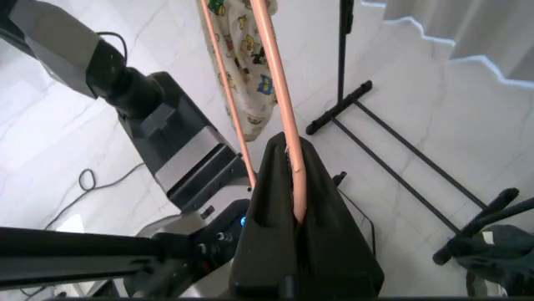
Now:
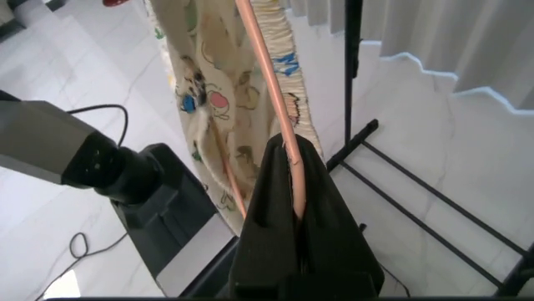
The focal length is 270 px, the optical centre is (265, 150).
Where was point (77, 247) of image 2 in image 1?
[85, 181]
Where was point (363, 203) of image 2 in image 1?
[348, 157]
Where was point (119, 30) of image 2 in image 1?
out of view
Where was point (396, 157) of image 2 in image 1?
[385, 117]
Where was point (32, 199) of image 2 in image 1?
[44, 137]
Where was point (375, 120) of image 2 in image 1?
[370, 81]
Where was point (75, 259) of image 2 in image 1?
[84, 191]
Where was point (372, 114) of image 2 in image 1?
[367, 75]
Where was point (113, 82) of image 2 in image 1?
[119, 30]
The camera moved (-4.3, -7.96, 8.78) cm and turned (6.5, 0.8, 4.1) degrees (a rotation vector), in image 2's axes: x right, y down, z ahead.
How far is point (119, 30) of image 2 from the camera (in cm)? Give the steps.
Same point in image 1: out of view, so can't triangulate
Depth by eye ≈ 223.1 cm
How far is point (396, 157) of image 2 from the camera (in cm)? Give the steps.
Same point in image 1: (385, 117)
Lens distortion: small
With the camera's turn undone = (385, 117) rotated by (-6.5, -0.8, -4.1) degrees = (378, 140)
Parallax in x = 378 − 396 = -18 px
Pixels from centre = 378 − 265 = 113 px
Depth = (focal length × move right − pixels from centre × move ahead) ÷ parallax = (270 × (-4.3) − 113 × 8.78) ÷ (-18) = (-1161 − 992.14) ÷ (-18) = -2153.14 ÷ (-18) = 119.6 cm
